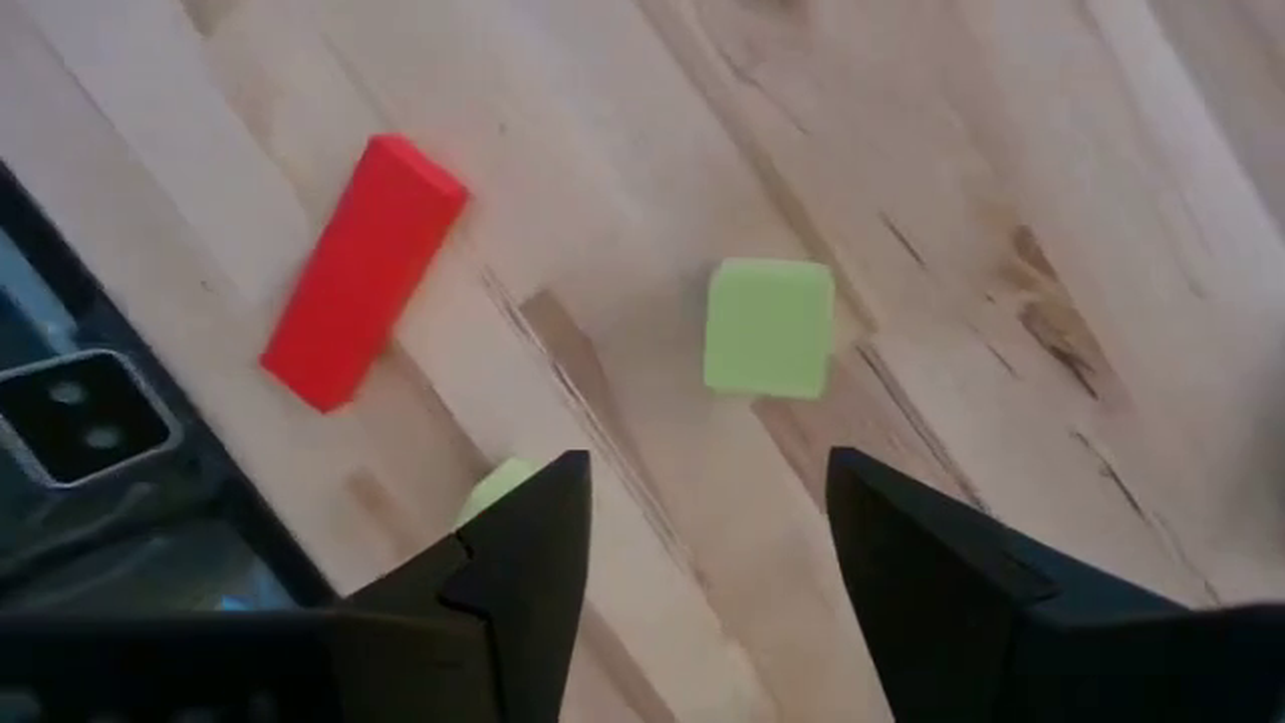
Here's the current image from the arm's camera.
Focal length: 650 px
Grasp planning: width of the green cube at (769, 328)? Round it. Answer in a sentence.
The real width of the green cube at (769, 328) is roughly 3cm.

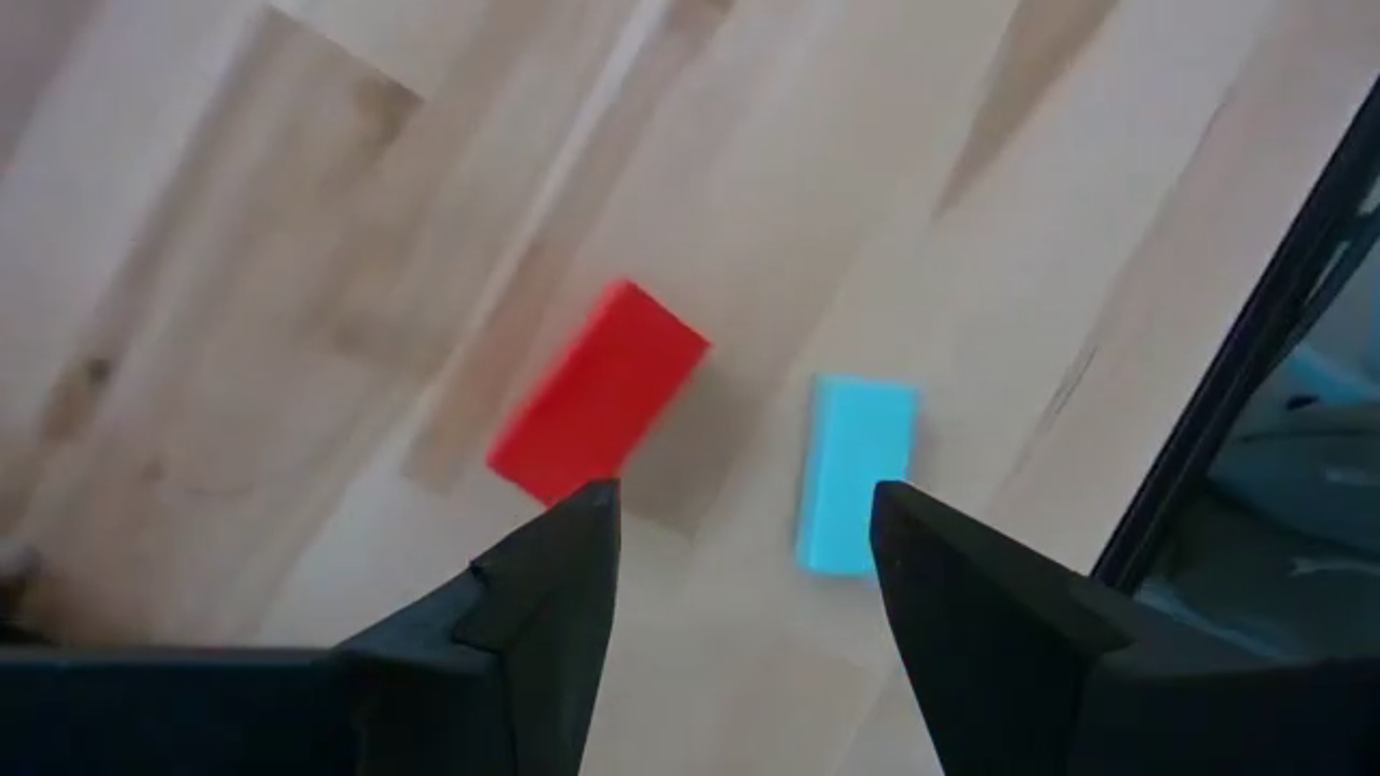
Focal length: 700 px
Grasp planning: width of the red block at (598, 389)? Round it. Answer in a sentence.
The real width of the red block at (598, 389) is roughly 3cm.

